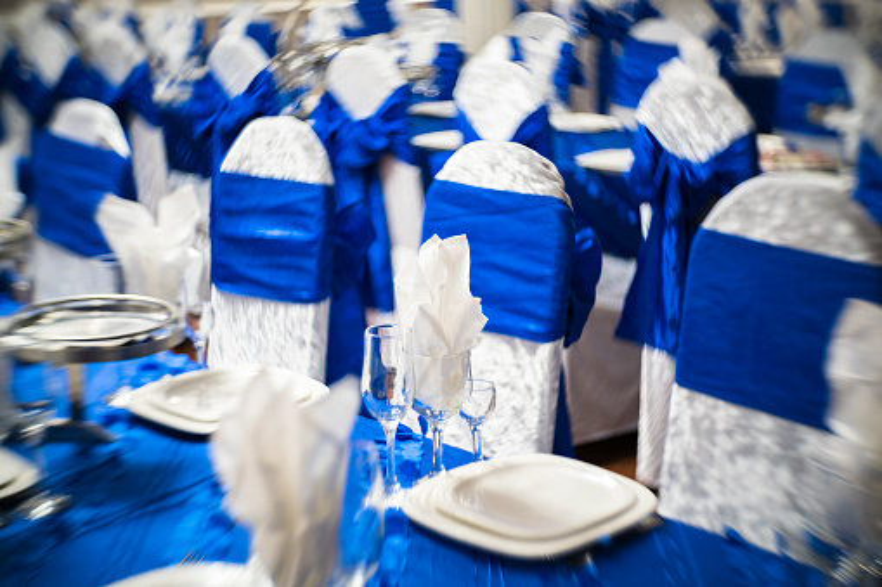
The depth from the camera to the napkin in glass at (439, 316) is 1.45 m.
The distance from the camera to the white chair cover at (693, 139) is 2.17 m.
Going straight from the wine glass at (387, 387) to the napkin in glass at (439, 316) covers 0.11 m.
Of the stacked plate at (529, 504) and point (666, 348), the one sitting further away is point (666, 348).
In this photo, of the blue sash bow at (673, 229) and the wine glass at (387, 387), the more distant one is the blue sash bow.
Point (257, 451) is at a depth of 1.16 m.
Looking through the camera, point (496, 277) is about 1.93 m away.
